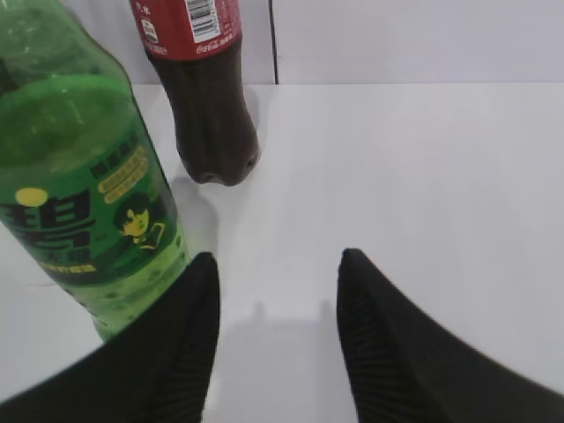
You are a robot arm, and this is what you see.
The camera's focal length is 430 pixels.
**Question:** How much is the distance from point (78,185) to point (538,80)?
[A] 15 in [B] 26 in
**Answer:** A

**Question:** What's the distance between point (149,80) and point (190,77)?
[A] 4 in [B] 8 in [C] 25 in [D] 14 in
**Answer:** B

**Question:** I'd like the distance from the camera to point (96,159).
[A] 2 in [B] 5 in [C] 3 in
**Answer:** B

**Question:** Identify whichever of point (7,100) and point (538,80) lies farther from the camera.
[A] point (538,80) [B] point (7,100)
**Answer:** A

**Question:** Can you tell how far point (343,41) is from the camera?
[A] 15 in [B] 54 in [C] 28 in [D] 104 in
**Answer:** A

